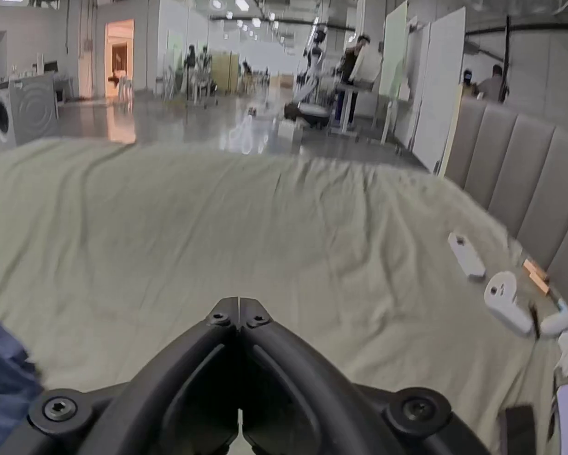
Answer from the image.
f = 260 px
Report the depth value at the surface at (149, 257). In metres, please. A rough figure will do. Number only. 0.39
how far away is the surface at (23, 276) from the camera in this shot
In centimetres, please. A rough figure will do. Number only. 27
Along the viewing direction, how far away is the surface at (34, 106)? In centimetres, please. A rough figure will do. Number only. 148
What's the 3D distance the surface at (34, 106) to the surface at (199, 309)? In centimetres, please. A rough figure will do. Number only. 276
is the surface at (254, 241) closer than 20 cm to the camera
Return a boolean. False
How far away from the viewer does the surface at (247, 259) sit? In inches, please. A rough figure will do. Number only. 17
